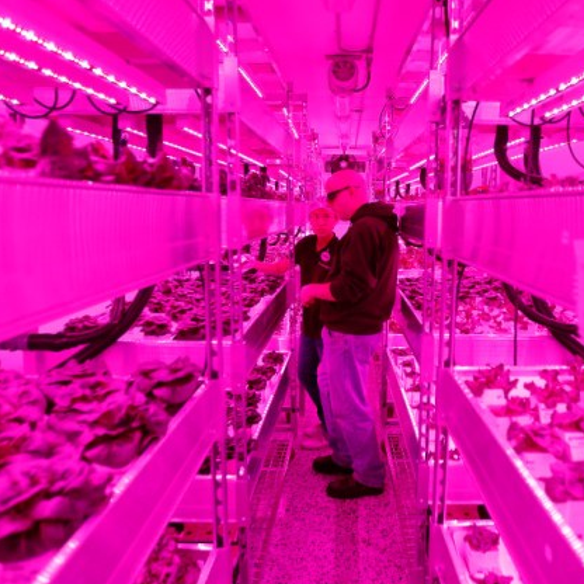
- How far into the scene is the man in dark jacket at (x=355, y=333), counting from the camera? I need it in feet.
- The camera is 13.1 feet from the man in dark jacket at (x=355, y=333).
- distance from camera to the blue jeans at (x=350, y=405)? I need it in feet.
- I'd estimate 13.1 feet.
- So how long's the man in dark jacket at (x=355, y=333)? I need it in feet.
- I'd say 5.9 feet.
